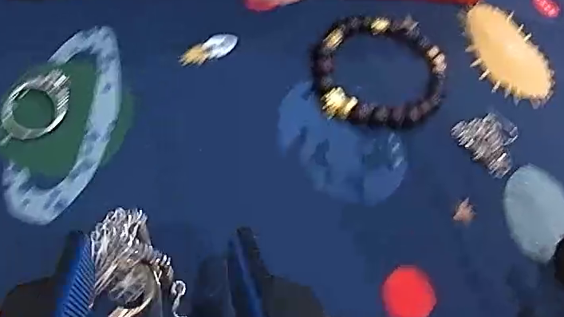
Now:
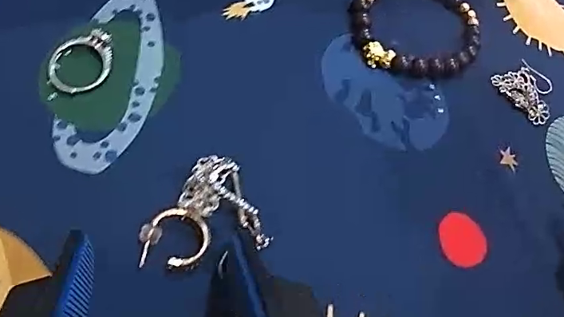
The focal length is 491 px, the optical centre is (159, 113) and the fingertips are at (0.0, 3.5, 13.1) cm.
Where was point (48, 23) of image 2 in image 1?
[5, 61]
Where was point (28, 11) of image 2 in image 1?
out of view
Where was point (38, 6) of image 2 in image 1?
out of view
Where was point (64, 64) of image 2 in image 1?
[18, 107]
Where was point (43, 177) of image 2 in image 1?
out of view
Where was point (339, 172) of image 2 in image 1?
[288, 225]
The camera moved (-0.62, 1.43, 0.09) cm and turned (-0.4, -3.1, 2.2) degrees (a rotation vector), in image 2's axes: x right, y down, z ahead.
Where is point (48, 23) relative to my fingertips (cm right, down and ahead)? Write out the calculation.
In image 1: (5, 61)
Lens distortion: small
Corrected for the turn = (5, 61) rotated by (0.4, 3.1, -2.2) degrees = (32, 64)
Disparity in y = 64 − 23 = 41 px
Pixels from centre = 64 − 113 = -49 px
Depth = (focal length × move down − pixels from centre × move ahead) ÷ disparity = (491 × 1.43 − (-49) × 0.09) ÷ 41 = (702.13 − (-4.41)) ÷ 41 = 706.54 ÷ 41 = 17.2 cm
Right of the camera ≈ -4.0 cm
Down from the camera ≈ -3.3 cm
From the fingertips = (right, down, depth) − fingertips = (-4.0, -3.3, 17.2) − (0.0, 3.5, 13.1) = (-4.0, -6.8, 4.1) cm
Would the fingertips close on that exact spot? no
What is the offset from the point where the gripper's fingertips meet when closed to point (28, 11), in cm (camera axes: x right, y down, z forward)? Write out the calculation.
In image 1: out of view, so can't triangulate
Depth ≈ 17.4 cm
Right of the camera ≈ -4.8 cm
Down from the camera ≈ -3.8 cm
From the fingertips = (right, down, depth) − fingertips = (-4.8, -3.8, 17.4) − (0.0, 3.5, 13.1) = (-4.8, -7.3, 4.3) cm
Would the fingertips close on that exact spot? no
